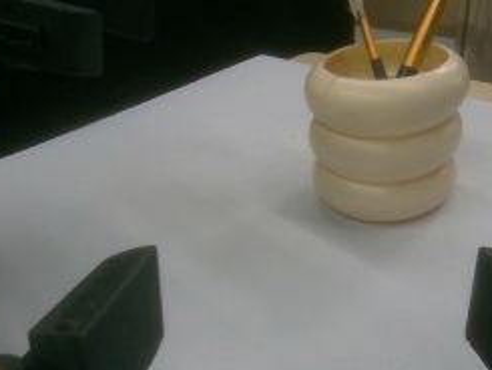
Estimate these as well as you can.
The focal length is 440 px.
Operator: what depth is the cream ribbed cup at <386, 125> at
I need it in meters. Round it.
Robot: 0.25 meters
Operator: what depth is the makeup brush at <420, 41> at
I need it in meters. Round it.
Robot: 0.28 meters
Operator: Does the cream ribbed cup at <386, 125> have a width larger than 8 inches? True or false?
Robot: false
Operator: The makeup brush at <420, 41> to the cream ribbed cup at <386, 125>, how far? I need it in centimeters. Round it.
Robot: 7 centimeters
